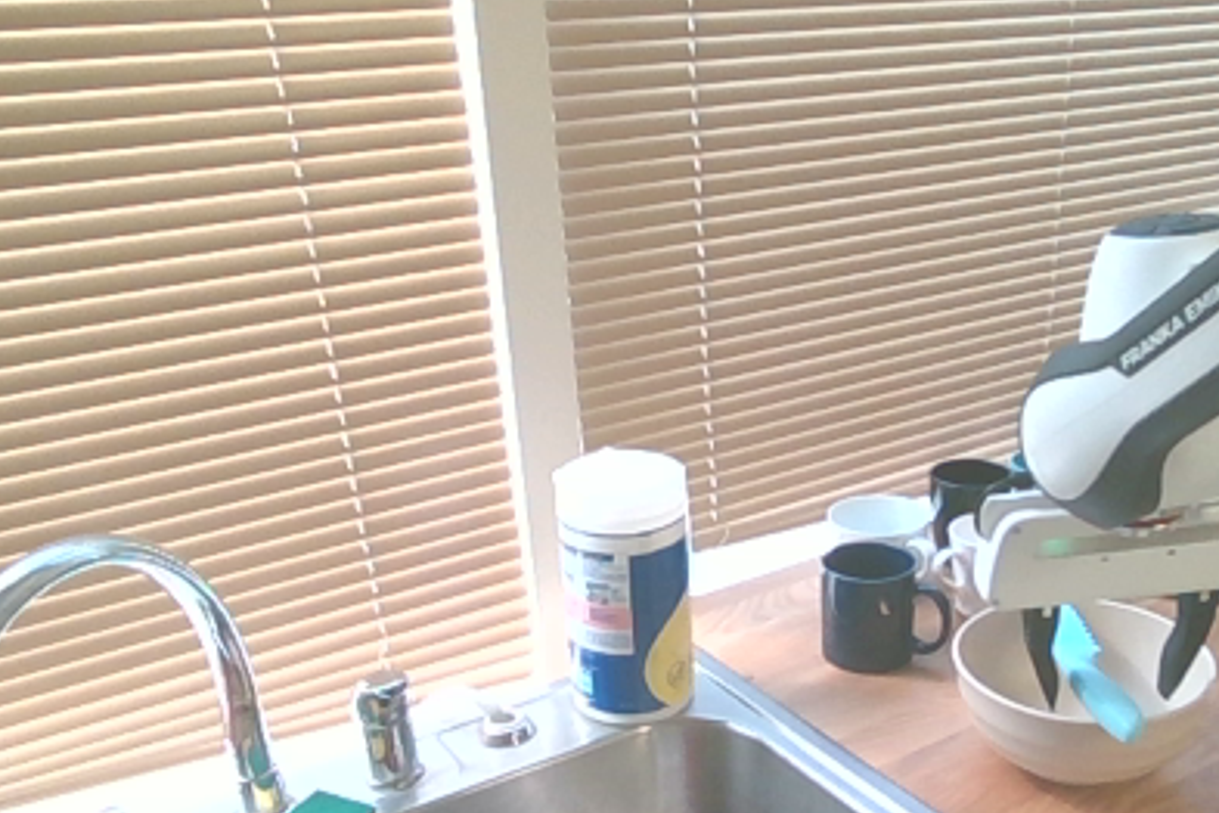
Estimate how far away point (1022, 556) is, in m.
0.808
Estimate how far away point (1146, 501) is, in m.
0.632
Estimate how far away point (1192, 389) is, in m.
0.560
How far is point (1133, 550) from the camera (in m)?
0.809
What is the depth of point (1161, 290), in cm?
69.4
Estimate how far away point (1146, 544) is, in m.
0.810
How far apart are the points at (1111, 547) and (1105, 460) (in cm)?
20.9
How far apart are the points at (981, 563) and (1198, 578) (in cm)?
14.4
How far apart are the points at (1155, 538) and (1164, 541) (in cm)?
0.7
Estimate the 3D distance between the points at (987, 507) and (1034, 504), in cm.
3.0
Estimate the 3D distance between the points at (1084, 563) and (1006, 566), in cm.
5.1
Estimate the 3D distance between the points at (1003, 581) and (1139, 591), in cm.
9.4
